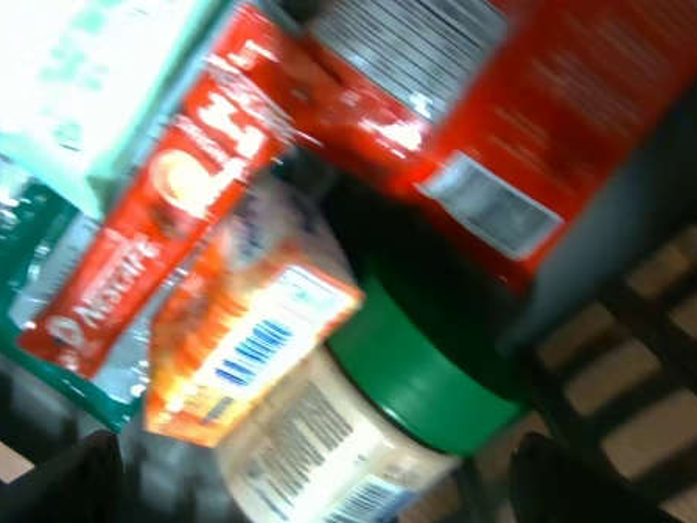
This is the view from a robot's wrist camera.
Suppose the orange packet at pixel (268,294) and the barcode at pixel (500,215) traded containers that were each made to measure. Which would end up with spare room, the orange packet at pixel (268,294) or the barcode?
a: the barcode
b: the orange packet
a
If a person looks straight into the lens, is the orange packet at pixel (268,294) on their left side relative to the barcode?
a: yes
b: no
b
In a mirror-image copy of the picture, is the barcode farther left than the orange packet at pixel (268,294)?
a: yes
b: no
a
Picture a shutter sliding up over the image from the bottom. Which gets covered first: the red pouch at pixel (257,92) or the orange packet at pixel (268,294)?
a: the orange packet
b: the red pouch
a
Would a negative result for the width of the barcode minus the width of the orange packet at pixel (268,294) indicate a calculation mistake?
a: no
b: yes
a
